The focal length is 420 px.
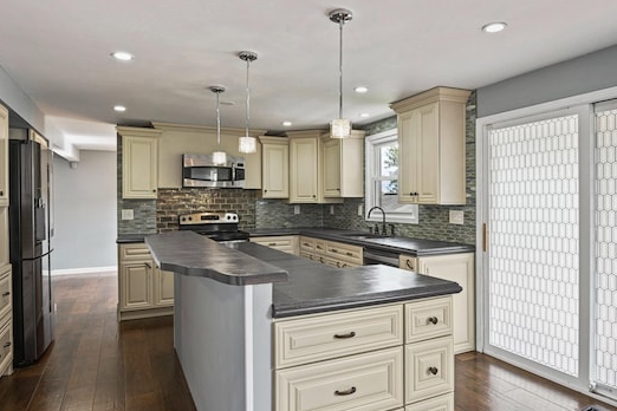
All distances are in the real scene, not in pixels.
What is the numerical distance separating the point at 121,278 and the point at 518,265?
4.22 meters

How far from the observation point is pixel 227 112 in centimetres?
486

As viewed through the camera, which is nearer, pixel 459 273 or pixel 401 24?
pixel 401 24

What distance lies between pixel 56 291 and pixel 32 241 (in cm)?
372

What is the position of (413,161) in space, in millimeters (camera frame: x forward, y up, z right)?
(4081, 433, 1023)

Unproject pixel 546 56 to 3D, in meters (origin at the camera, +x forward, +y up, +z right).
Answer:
(2.85, 1.04, 1.66)

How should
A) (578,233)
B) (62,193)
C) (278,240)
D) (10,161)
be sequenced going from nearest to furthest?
(578,233) < (10,161) < (278,240) < (62,193)

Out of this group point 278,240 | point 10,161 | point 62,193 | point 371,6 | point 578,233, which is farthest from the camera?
point 62,193

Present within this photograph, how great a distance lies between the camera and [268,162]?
5.95 metres

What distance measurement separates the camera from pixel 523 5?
209cm

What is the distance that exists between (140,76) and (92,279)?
5.59 meters

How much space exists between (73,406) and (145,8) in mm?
2553

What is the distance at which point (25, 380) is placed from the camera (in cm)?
337

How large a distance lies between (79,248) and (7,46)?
650cm

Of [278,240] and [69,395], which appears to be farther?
[278,240]

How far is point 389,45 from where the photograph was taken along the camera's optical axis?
2698 millimetres

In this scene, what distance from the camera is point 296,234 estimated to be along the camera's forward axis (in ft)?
18.7

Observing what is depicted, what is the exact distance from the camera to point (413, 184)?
4.09 m

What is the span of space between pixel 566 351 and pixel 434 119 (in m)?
2.14

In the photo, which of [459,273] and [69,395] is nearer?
[69,395]

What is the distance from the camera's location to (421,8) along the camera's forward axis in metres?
2.17

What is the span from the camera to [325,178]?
235 inches

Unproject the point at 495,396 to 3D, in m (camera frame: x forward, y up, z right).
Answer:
(2.90, -1.32, 1.30)
